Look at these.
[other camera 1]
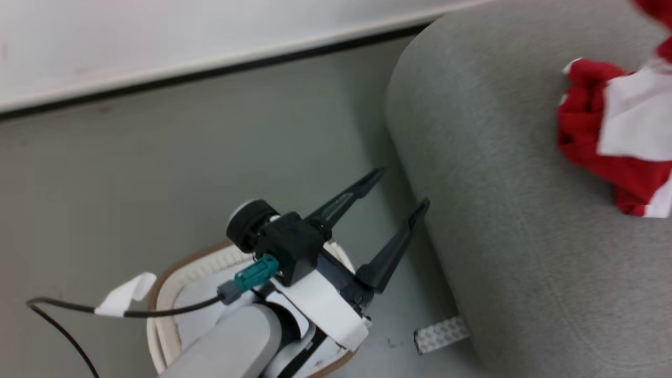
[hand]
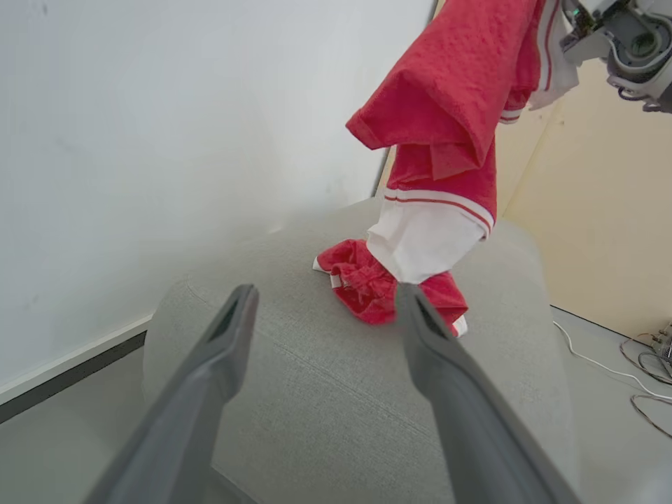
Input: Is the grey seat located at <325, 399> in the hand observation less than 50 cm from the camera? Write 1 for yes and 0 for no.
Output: 1
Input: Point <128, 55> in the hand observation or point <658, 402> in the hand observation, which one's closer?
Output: point <128, 55> in the hand observation
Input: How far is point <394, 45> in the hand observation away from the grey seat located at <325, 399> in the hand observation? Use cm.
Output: 130.8 cm
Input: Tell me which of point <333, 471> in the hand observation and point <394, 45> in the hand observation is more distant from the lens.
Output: point <394, 45> in the hand observation
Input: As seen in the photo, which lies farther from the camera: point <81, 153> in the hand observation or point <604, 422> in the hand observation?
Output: point <604, 422> in the hand observation
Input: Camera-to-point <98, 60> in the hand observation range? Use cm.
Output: 45.0 cm
